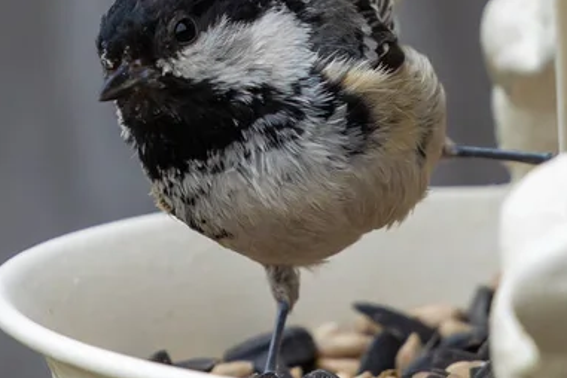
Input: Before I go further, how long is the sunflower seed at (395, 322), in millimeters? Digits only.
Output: 13
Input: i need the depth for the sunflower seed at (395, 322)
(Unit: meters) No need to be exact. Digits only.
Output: 0.29
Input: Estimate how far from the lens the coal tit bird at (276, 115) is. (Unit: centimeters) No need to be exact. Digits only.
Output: 24
